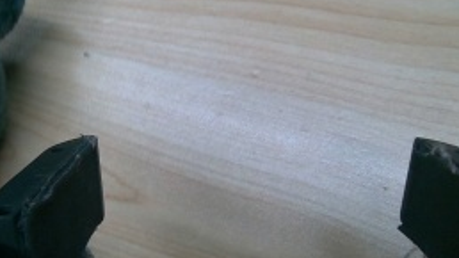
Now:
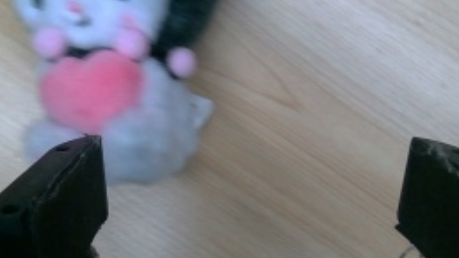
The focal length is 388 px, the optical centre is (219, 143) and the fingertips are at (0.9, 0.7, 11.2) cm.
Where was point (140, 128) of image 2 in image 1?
out of view
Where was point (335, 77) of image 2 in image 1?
[177, 153]
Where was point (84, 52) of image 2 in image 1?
out of view
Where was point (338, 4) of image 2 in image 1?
[163, 80]
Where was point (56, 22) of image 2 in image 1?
out of view
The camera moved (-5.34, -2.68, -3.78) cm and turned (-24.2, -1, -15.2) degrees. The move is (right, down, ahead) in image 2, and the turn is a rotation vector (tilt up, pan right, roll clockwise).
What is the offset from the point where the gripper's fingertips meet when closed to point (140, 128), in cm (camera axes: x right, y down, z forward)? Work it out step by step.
Same point in image 1: out of view, so can't triangulate
Depth ≈ 11.0 cm
Right of the camera = (x − centre x) × depth ÷ focal length = (140 − 219) × 11.0 ÷ 388 = -2.2 cm
Down from the camera = (y − centre y) × depth ÷ focal length = (128 − 143) × 11.0 ÷ 388 = -0.4 cm
From the fingertips = (right, down, depth) − fingertips = (-2.2, -0.4, 11.0) − (0.9, 0.7, 11.2) = (-3.1, -1.1, -0.2) cm
Between the fingers? maybe
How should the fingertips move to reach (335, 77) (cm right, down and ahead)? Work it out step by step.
Same point in image 1: (177, 153)
Lens distortion: small
Without the rotation = (177, 153) rotated by (24.2, 1, 15.2) degrees = (202, -29)
Parallax in x = 202 − 335 = -133 px
Pixels from centre = 202 − 219 = -17 px
Depth = (focal length × move right − pixels from centre × move ahead) ÷ parallax = (388 × (-5.34) − (-17) × (-3.78)) ÷ (-133) = (-2071.92 − 64.26) ÷ (-133) = -2136.18 ÷ (-133) = 16.1 cm
Right of the camera = (x − centre x) × depth ÷ focal length = (335 − 219) × 16.1 ÷ 388 = 4.8 cm
Down from the camera = (y − centre y) × depth ÷ focal length = (77 − 143) × 16.1 ÷ 388 = -2.7 cm
From the fingertips = (right, down, depth) − fingertips = (4.8, -2.7, 16.1) − (0.9, 0.7, 11.2) = (3.9, -3.4, 4.9) cm
Between the fingers? no
